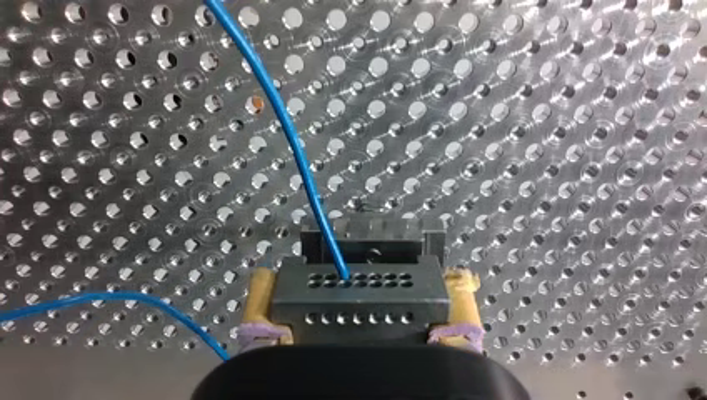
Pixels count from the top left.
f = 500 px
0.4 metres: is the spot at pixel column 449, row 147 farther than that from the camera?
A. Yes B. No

B. No

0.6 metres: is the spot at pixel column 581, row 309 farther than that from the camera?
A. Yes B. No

B. No

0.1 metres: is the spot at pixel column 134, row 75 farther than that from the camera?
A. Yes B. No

A. Yes

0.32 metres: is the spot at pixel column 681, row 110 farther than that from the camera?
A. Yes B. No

B. No

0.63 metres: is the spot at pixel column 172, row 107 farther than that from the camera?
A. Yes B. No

B. No

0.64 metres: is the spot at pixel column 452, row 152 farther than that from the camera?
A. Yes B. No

B. No

